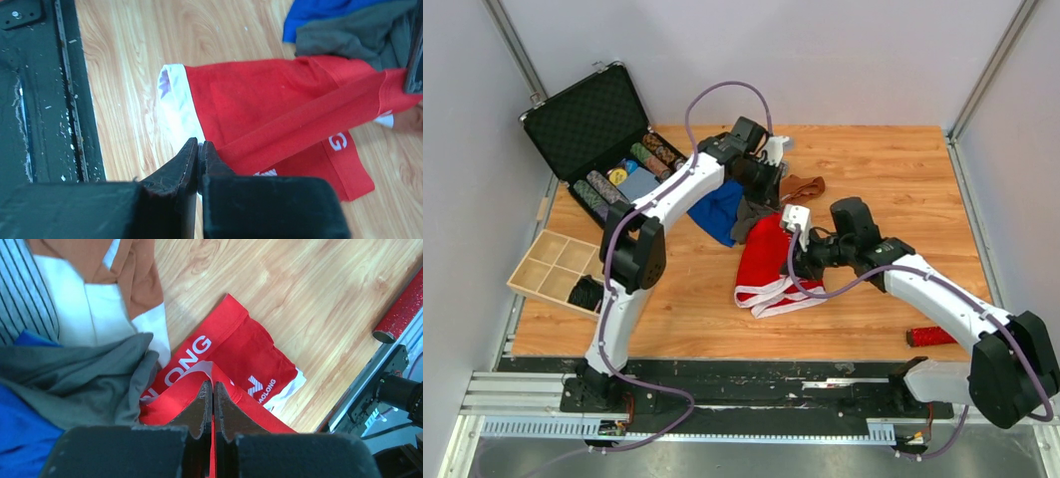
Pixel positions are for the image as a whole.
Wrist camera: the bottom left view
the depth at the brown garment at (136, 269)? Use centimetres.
~19.0 cm
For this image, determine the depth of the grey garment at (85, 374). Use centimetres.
~15.9 cm
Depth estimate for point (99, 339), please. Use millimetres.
~199 mm
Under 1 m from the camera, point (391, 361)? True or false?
True
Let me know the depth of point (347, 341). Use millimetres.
~380 mm
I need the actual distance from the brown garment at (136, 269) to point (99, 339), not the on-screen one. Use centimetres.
~7.3 cm
